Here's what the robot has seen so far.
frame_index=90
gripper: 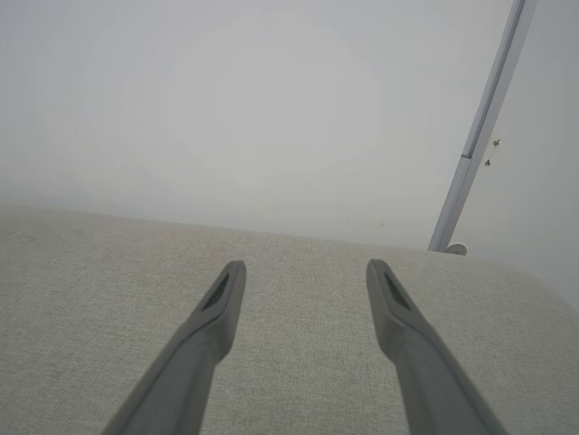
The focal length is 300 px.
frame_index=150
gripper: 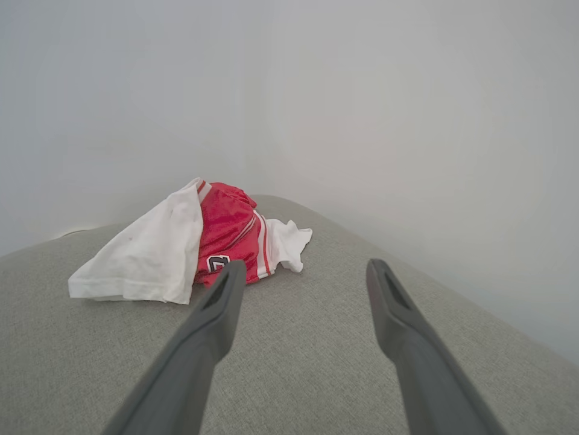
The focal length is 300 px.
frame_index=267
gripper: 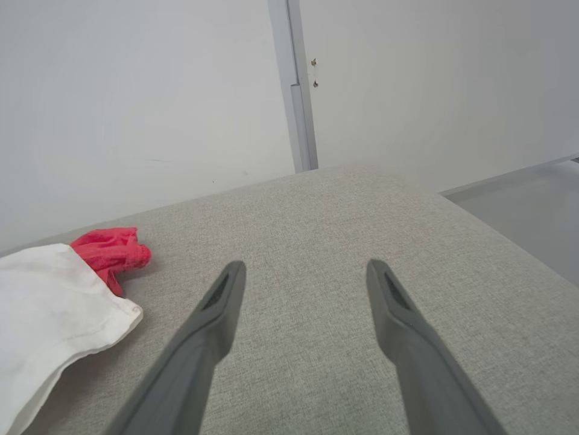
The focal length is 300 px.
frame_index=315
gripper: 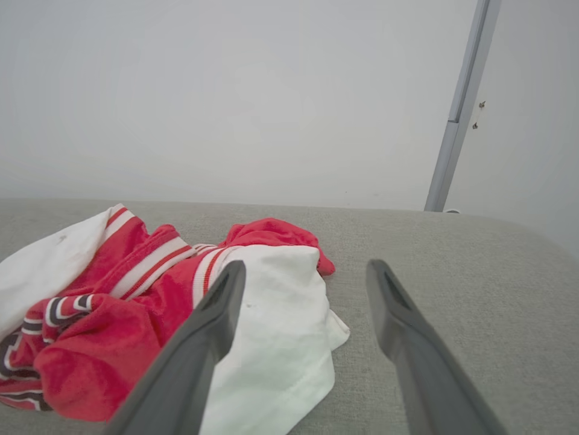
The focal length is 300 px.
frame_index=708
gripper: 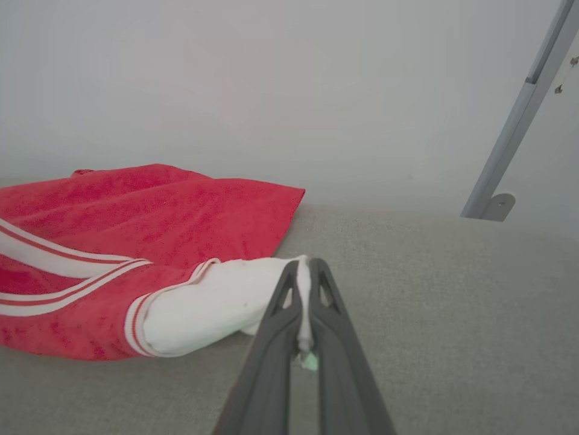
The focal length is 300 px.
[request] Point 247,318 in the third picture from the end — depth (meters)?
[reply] ~0.226 m
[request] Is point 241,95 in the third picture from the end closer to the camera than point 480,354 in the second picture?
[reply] No
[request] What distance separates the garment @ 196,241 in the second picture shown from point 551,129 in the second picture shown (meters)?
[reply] ~0.434 m
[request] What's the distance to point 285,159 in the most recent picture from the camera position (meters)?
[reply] ~0.485 m
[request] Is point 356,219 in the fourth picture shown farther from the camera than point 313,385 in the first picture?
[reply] Yes
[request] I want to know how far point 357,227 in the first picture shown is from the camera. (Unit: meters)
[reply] ~0.574 m
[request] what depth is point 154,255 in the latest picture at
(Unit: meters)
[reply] ~0.300 m
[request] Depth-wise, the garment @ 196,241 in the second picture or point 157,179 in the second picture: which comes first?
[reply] The garment @ 196,241 in the second picture
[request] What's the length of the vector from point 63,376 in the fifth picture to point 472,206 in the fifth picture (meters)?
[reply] ~0.565 m
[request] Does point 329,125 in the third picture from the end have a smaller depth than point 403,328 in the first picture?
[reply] No
